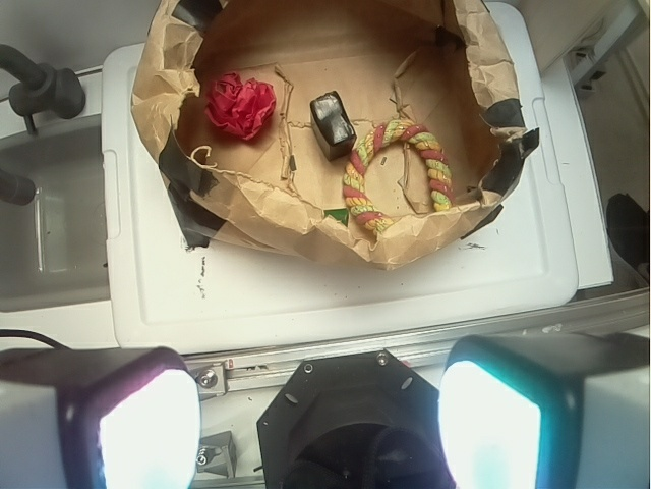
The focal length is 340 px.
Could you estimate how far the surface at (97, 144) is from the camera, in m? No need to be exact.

0.34

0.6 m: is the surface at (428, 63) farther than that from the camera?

Nope.

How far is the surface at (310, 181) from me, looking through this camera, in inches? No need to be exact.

12

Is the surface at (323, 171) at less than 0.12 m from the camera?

Nope.

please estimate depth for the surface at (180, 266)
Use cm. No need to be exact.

30

